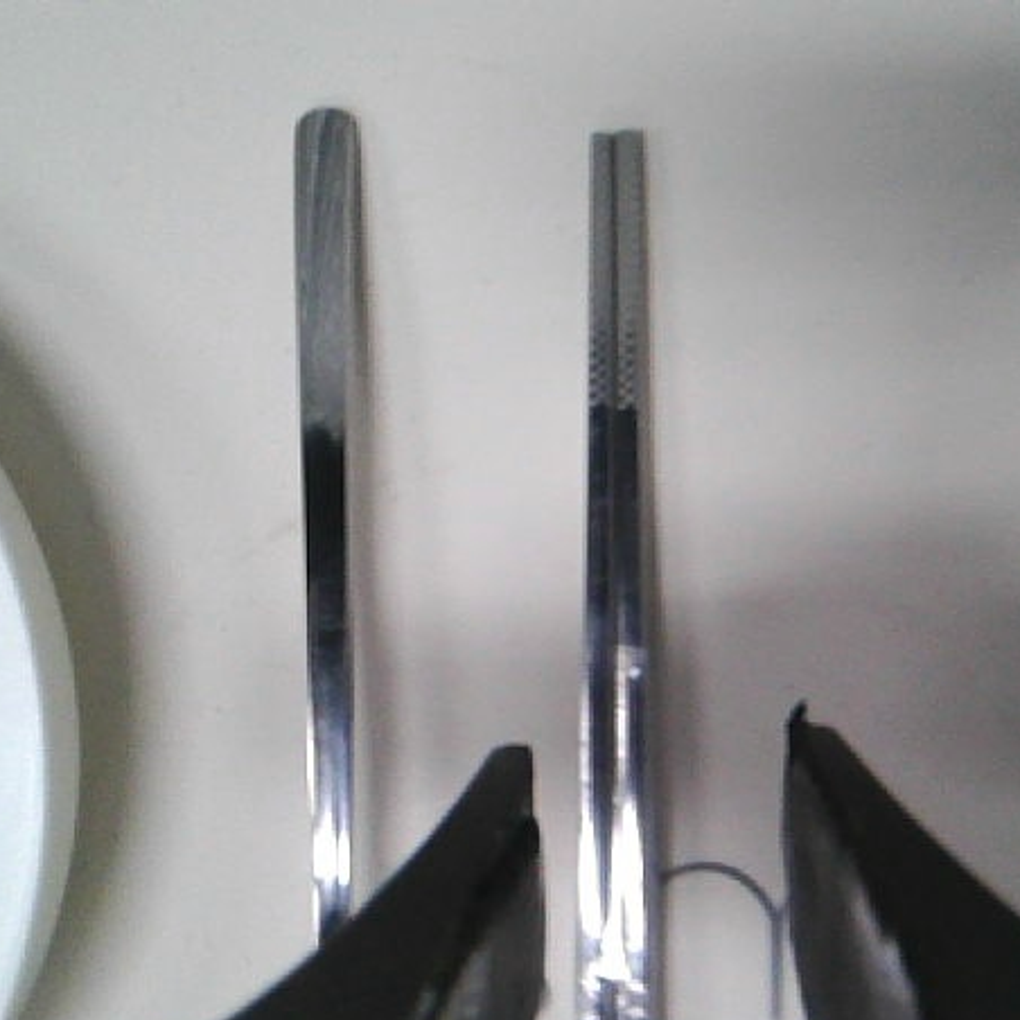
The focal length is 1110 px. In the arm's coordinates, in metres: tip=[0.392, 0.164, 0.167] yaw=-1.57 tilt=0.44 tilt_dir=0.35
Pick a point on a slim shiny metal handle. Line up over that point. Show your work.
Slim shiny metal handle: pixel (326, 141)
Going straight down, the gripper lands at: (723, 747)
Offset right in the picture ~ -0.058 m
Offset up in the picture ~ 0.093 m
Picture right, in the arm's axes = (cos(yaw), sin(yaw)) = (cos(-1.57), sin(-1.57)) = (0.001, -1.000)
Picture up, in the arm's axes = (-sin(yaw), cos(yaw)) = (1.000, 0.001)
Move = offset right * picture right + offset up * picture up = -0.058 * (0.001, -1.000) + 0.093 * (1.000, 0.001) = (0.093, 0.058) m
Target = tip + move = (0.392, 0.164) + (0.093, 0.058) = (0.485, 0.222) m
Length of the move = sqrt(0.093**2 + 0.058**2) = 0.110 m
Already lined up (within 0.02 m)? 0.110 >= 0.02, so no
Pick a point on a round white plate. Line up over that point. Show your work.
Round white plate: pixel (1, 675)
Going straight down, the gripper lands at: (723, 747)
Offset right in the picture ~ -0.112 m
Offset up in the picture ~ 0.012 m
Picture right, in the arm's axes = (cos(yaw), sin(yaw)) = (cos(-1.57), sin(-1.57)) = (0.001, -1.000)
Picture up, in the arm's axes = (-sin(yaw), cos(yaw)) = (1.000, 0.001)
Move = offset right * picture right + offset up * picture up = -0.112 * (0.001, -1.000) + 0.012 * (1.000, 0.001) = (0.012, 0.112) m
Target = tip + move = (0.392, 0.164) + (0.012, 0.112) = (0.404, 0.276) m
Length of the move = sqrt(0.012**2 + 0.112**2) = 0.113 m
Already lined up (within 0.02 m)? 0.113 >= 0.02, so no
